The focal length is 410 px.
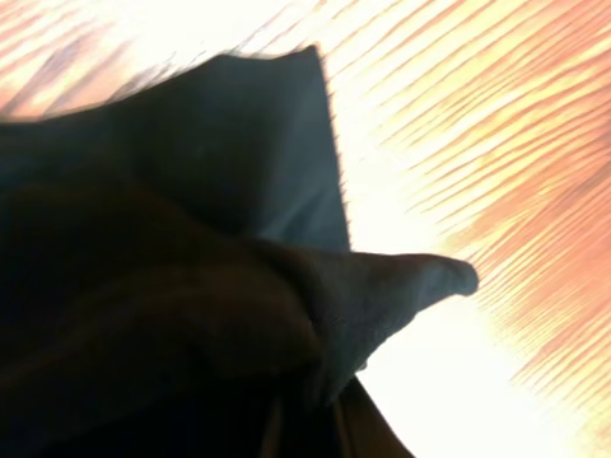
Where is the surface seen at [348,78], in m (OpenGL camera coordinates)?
(0.021, 0.074, -0.202)

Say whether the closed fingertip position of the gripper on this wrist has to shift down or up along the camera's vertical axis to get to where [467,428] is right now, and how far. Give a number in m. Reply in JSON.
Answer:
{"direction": "down", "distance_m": 0.099}

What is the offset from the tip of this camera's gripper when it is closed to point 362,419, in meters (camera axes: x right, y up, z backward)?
(0.009, 0.004, 0.031)

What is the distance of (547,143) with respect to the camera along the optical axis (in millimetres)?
238

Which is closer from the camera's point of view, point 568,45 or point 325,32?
point 325,32

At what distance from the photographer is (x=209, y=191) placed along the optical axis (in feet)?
0.638

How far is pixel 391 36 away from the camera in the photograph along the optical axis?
203 millimetres

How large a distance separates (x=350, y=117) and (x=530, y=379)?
216mm

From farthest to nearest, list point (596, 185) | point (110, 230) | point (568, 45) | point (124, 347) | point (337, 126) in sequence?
point (596, 185), point (568, 45), point (337, 126), point (110, 230), point (124, 347)

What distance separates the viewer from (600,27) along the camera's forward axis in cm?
23.0

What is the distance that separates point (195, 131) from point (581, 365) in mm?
297

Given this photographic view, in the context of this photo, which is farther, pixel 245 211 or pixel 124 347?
pixel 245 211

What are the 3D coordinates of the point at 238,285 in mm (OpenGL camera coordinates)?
(-27, -23, -165)

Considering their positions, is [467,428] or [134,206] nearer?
[134,206]

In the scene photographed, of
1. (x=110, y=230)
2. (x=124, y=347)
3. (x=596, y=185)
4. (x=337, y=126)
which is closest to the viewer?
(x=124, y=347)

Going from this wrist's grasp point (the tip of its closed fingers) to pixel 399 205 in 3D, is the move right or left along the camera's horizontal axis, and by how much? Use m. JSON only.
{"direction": "right", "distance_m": 0.051}

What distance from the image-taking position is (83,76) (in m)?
0.175

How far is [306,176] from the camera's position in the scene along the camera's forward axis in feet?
0.678

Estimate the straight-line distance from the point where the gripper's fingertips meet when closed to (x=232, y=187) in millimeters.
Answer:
120

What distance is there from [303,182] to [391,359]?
0.120 meters

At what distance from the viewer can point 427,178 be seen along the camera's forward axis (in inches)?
8.83

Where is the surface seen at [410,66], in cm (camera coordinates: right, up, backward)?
(5.3, 8.2, -20.9)

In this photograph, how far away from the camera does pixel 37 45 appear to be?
16.9 cm

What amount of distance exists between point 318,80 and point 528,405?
0.257m

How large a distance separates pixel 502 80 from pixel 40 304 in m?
0.254

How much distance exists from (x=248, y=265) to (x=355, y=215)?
0.232 feet

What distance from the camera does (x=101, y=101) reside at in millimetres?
179
